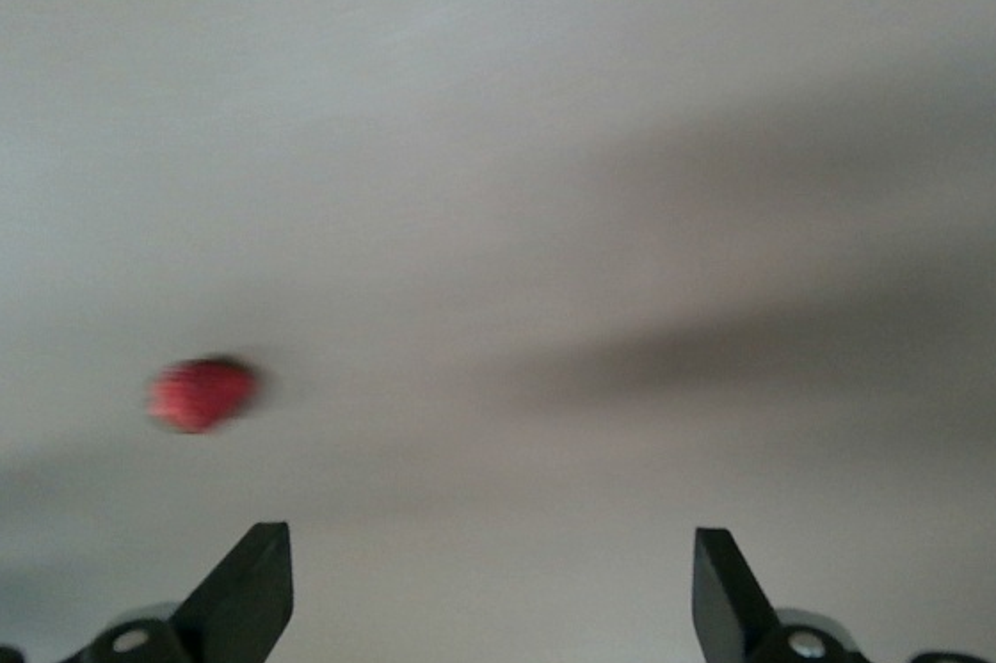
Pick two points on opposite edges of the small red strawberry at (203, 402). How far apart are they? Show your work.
Actual size ~ 3.1 cm
Edge pixels: (203, 359), (203, 431)
Size in the image = 431 - 359 = 72 px
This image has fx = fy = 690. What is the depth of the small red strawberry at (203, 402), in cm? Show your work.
Distance = focal length * actual size / size in the image = 690 * 3.1 / 72 = 29.7 cm
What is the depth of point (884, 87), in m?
0.23
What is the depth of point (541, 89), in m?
0.25
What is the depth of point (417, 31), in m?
0.25
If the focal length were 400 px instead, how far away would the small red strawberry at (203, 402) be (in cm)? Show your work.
Distance = focal length * actual size / size in the image = 400 * 3.1 / 72 = 17.2 cm
